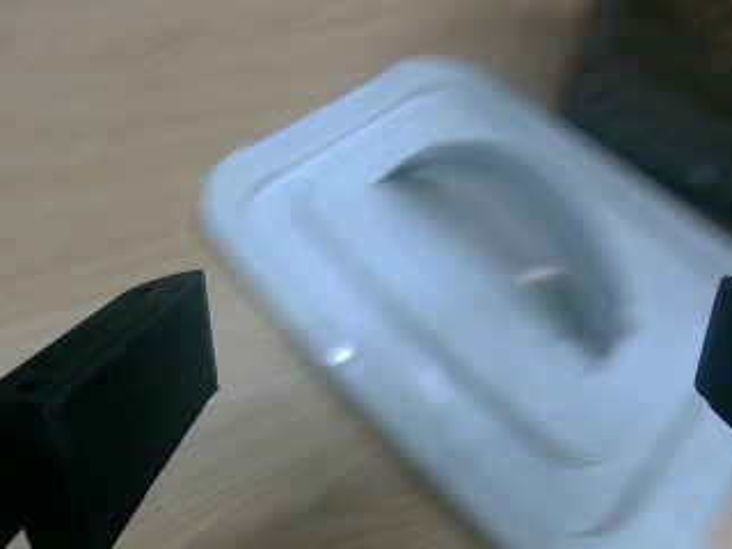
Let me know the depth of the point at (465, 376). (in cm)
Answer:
19.3
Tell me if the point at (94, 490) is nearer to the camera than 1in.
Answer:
No.
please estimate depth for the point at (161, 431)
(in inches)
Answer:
3.0
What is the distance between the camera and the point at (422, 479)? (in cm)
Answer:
17.5
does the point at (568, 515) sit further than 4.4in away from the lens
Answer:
Yes.
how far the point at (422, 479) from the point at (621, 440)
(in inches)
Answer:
3.0
